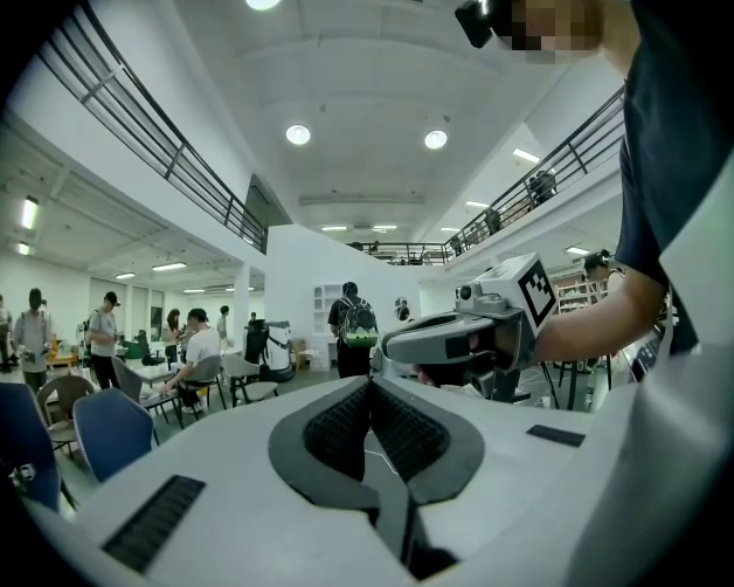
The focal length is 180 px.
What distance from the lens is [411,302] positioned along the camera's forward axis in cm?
489.4

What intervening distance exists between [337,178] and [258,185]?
299.4 centimetres

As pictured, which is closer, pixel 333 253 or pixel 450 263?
pixel 333 253

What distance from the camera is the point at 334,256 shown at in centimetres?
477.8

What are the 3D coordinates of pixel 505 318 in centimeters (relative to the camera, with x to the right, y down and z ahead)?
(12.1, 2.3, 13.1)

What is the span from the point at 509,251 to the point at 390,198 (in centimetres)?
518.4

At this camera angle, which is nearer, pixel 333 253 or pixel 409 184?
pixel 333 253

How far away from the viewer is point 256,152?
3.482 m

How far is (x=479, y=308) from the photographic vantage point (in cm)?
16.7

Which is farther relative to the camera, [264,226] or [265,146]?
[264,226]

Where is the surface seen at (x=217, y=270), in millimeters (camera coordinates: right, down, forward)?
(-4240, -627, 4153)

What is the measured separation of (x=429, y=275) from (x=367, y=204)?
163.92 inches

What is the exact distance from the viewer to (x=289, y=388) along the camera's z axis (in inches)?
109.09

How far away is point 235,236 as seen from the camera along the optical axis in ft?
10.639

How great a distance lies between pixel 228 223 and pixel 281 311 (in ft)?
8.246

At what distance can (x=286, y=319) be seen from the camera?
14.529 feet

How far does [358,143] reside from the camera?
428.1 centimetres

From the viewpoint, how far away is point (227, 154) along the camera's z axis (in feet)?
9.207

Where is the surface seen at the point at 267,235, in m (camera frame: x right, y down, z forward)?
(-3.118, -1.793, 4.942)

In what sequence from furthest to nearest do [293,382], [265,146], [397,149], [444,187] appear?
[444,187], [397,149], [265,146], [293,382]

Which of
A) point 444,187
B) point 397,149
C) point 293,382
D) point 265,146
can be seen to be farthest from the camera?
point 444,187

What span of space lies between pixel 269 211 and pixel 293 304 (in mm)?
5122

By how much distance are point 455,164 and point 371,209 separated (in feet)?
13.572
